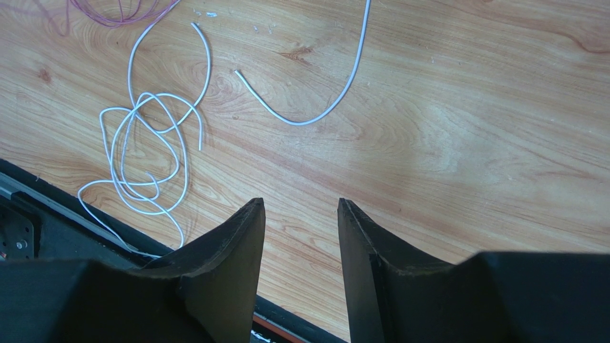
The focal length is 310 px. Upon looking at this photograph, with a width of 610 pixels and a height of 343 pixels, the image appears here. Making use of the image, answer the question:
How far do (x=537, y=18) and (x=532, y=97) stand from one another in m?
0.04

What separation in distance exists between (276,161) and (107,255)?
0.760 ft

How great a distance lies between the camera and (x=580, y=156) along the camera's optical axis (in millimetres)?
170

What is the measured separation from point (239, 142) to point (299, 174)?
0.05 m

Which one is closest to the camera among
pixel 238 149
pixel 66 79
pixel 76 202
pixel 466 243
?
pixel 466 243

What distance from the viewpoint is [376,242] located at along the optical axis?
0.09 meters

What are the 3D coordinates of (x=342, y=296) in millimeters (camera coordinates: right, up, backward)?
(33, -100, -244)

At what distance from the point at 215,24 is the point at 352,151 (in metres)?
0.14

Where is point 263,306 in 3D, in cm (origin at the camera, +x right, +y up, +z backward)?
(-3.4, -12.4, -27.9)

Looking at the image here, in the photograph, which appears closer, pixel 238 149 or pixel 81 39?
pixel 238 149

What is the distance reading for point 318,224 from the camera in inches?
9.27

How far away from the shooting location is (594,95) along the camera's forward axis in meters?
0.16

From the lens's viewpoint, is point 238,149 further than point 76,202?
No

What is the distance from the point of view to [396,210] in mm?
213

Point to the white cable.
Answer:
(143,157)

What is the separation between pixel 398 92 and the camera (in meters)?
0.19

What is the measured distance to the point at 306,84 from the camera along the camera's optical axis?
213mm

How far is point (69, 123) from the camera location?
30.1 centimetres
